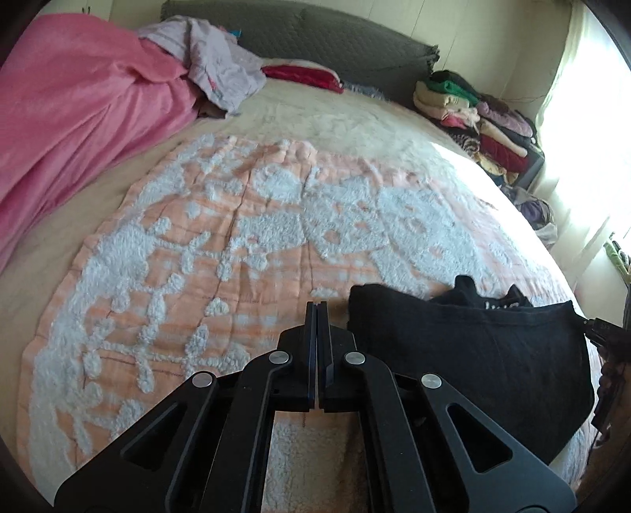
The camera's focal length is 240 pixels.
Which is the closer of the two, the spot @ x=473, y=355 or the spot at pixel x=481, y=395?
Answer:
The spot at pixel x=481, y=395.
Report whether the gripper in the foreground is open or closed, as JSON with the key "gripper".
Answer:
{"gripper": "closed"}
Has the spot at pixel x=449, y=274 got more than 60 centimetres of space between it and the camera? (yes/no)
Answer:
No.
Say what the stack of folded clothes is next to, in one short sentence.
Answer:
The stack of folded clothes is next to the bed, near its headboard.
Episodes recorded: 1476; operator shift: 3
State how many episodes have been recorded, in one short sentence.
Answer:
1476 episodes have been recorded.
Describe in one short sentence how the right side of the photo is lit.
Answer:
Bright light coming through the curtain leaves the right side overexposed.
